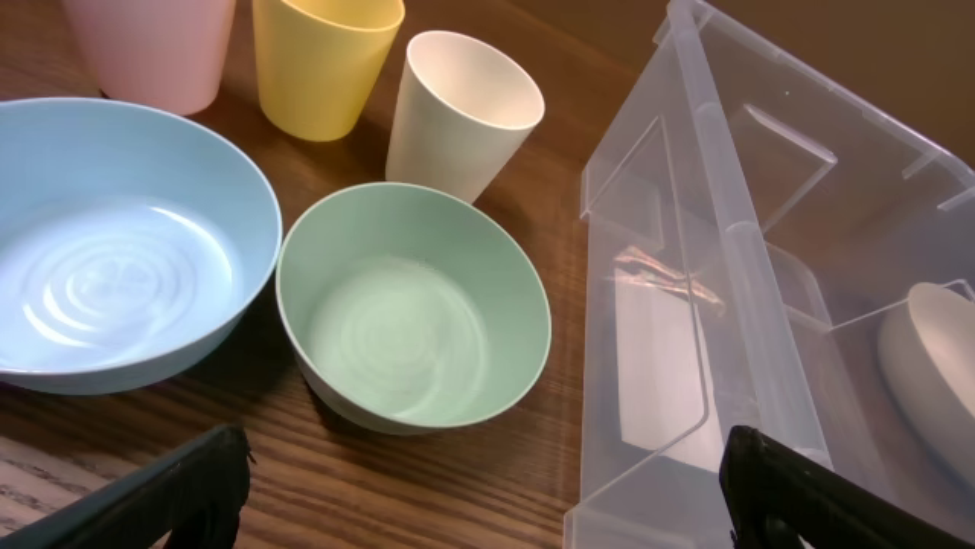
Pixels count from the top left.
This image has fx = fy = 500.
**Question:** Where would you grab the container at (777, 206), its right or left side, to pull it out toward the nearest side edge of the image?
**Answer:** Right.

**Question:** To slide the blue bowl at (140, 214) away from the centre of the photo, which side of it should I push, left or right?
**Answer:** Right.

